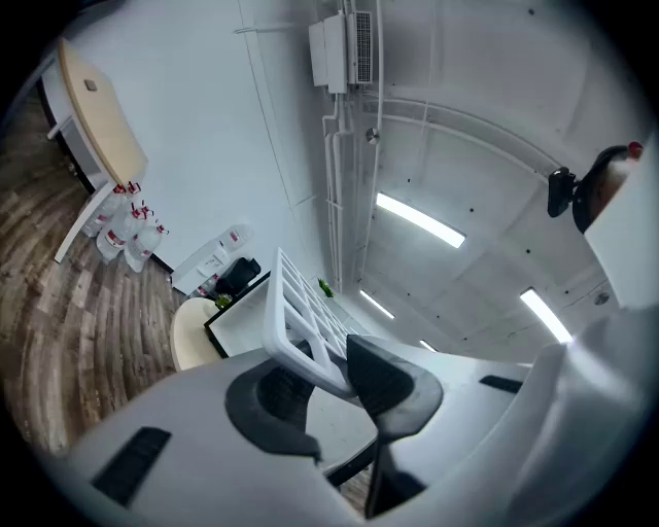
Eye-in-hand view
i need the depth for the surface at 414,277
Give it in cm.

366.2 centimetres.

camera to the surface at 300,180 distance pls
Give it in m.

2.358 metres.

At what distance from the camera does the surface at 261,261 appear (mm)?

2757 millimetres.

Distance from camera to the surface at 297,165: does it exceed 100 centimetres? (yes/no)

Yes.

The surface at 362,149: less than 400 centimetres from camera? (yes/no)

Yes.

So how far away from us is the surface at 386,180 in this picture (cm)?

251.6 centimetres.

